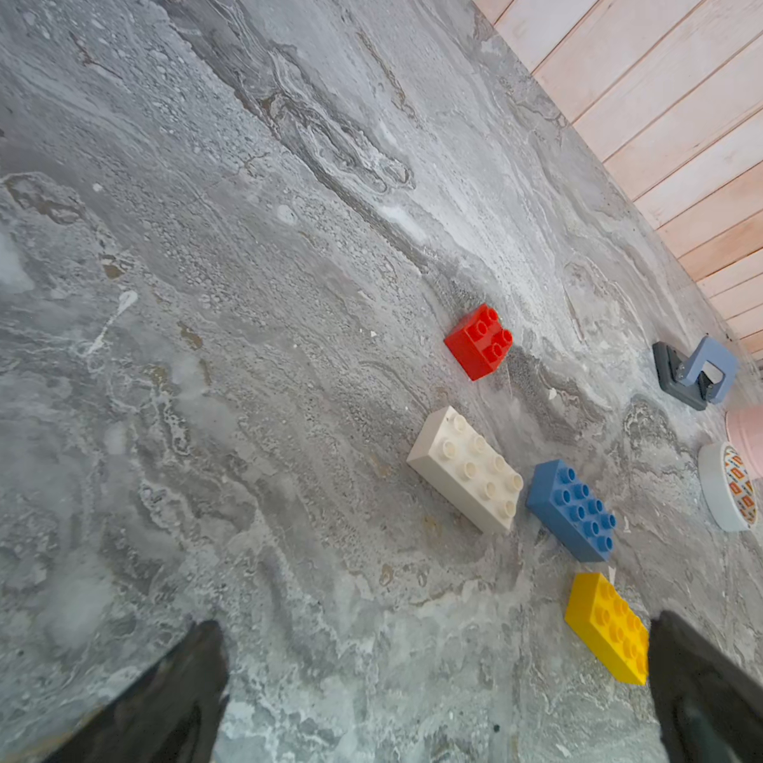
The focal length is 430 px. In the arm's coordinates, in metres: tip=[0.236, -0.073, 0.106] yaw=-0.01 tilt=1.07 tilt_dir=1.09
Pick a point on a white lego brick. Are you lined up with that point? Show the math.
White lego brick: at (455, 459)
Going straight down, the gripper lands at: (279, 619)
Gap right in the image ≈ 0.073 m
Gap up in the image ≈ 0.066 m
Image right, in the arm's axes = (cos(yaw), sin(yaw)) = (cos(-0.01), sin(-0.01)) = (1.000, -0.010)
Image up, in the arm's axes = (-sin(yaw), cos(yaw)) = (0.010, 1.000)
Move = gap right × image right + gap up × image up = 0.073 × (1.000, -0.010) + 0.066 × (0.010, 1.000) = (0.074, 0.065) m
New position = tip + move = (0.236, -0.073) + (0.074, 0.065) = (0.310, -0.008) m
Distance to move = √(0.074² + 0.065²) = 0.098 m
Lined up (within 0.02 m)? 0.098 ≥ 0.02, so no
